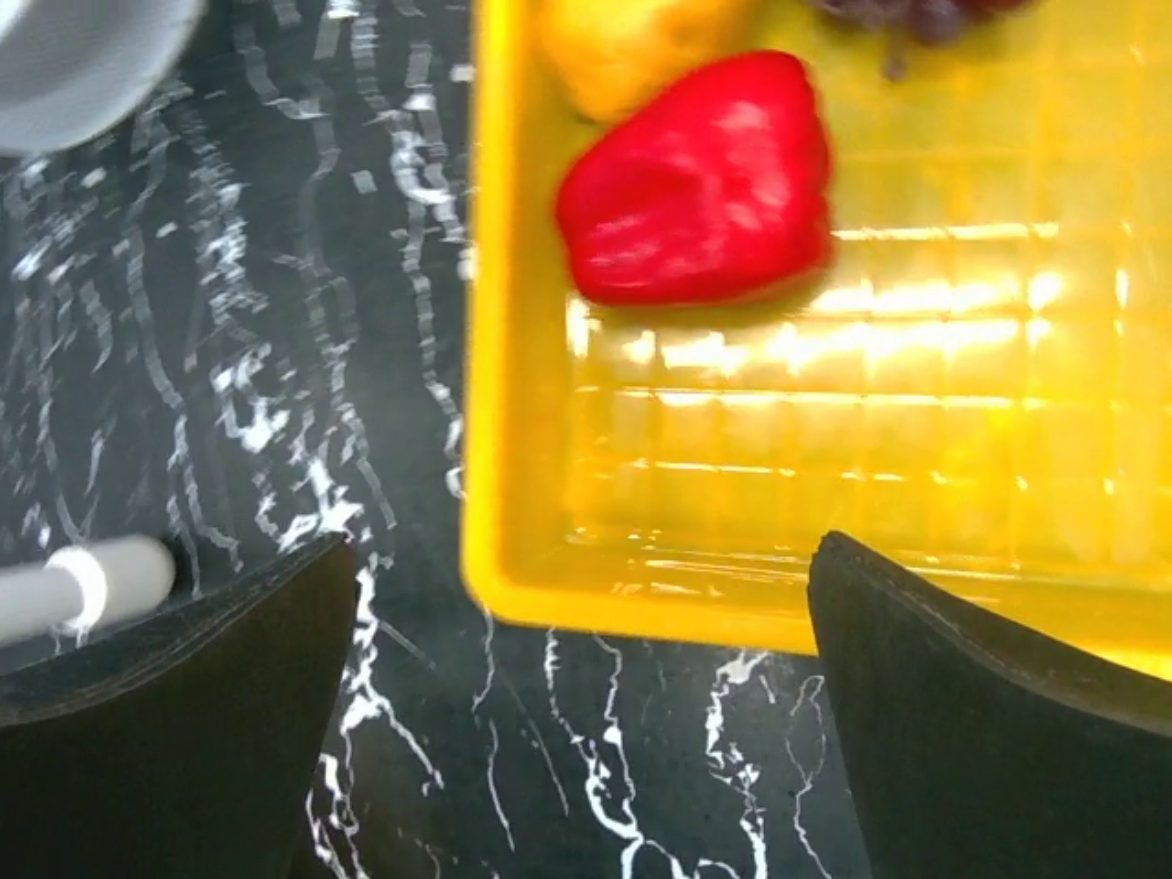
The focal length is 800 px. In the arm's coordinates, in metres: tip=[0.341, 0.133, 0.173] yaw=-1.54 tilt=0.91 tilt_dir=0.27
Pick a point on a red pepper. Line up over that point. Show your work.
Red pepper: pixel (694, 224)
Going straight down, the gripper lands at: (701, 498)
Offset right in the picture ≈ 0.009 m
Offset up in the picture ≈ 0.083 m
Picture right, in the arm's axes = (cos(yaw), sin(yaw)) = (cos(-1.54), sin(-1.54)) = (0.031, -1.000)
Picture up, in the arm's axes = (-sin(yaw), cos(yaw)) = (1.000, 0.031)
Move = offset right × picture right + offset up × picture up = 0.009 × (0.031, -1.000) + 0.083 × (1.000, 0.031) = (0.083, -0.006) m
Target = tip + move = (0.341, 0.133) + (0.083, -0.006) = (0.424, 0.127) m
Length of the move = √(0.083² + (-0.006)²) = 0.083 m
Lined up before moving (within 0.02 m)? 0.083 ≥ 0.02, so no
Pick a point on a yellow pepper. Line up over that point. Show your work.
Yellow pepper: pixel (625, 44)
Going straight down, the gripper lands at: (701, 498)
Offset right in the picture ≈ -0.014 m
Offset up in the picture ≈ 0.141 m
Picture right, in the arm's axes = (cos(yaw), sin(yaw)) = (cos(-1.54), sin(-1.54)) = (0.031, -1.000)
Picture up, in the arm's axes = (-sin(yaw), cos(yaw)) = (1.000, 0.031)
Move = offset right × picture right + offset up × picture up = -0.014 × (0.031, -1.000) + 0.141 × (1.000, 0.031) = (0.141, 0.018) m
Target = tip + move = (0.341, 0.133) + (0.141, 0.018) = (0.482, 0.151) m
Length of the move = √(0.141² + 0.018²) = 0.142 m
Lined up before moving (within 0.02 m)? 0.142 ≥ 0.02, so no
